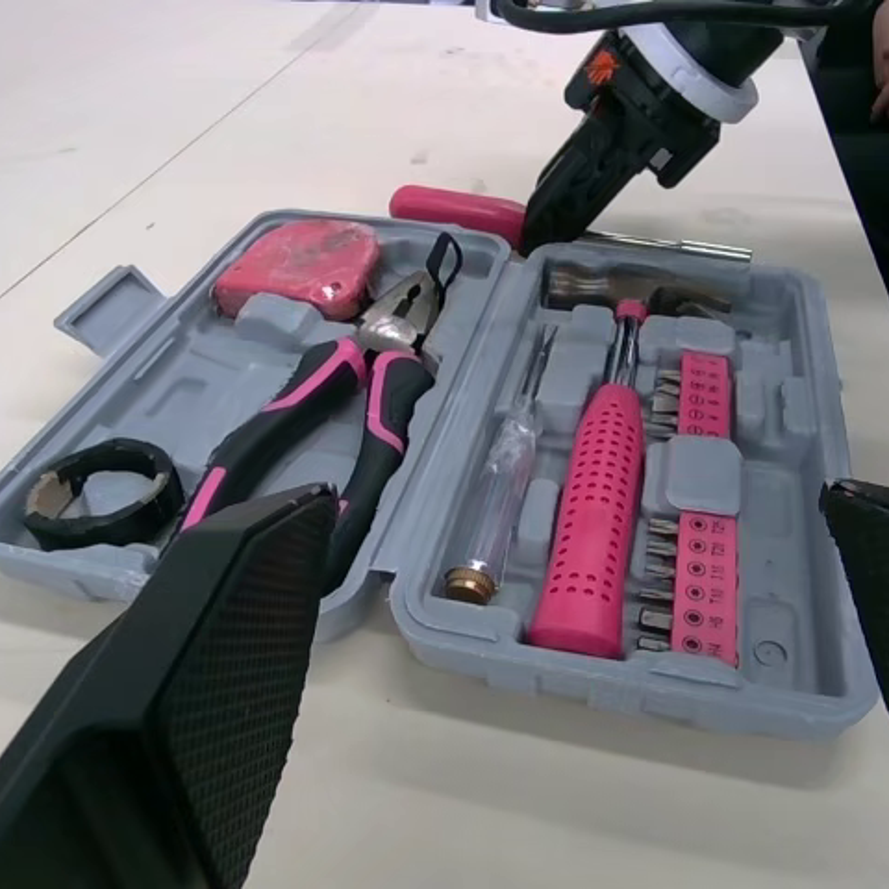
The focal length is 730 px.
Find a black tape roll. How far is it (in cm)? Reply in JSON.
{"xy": [134, 523], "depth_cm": 20.6}
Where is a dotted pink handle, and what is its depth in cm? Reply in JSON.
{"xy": [578, 612], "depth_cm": 18.2}
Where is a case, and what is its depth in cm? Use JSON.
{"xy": [184, 375], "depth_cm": 26.3}
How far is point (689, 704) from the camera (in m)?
0.168
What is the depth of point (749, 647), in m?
0.189
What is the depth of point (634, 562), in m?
0.205
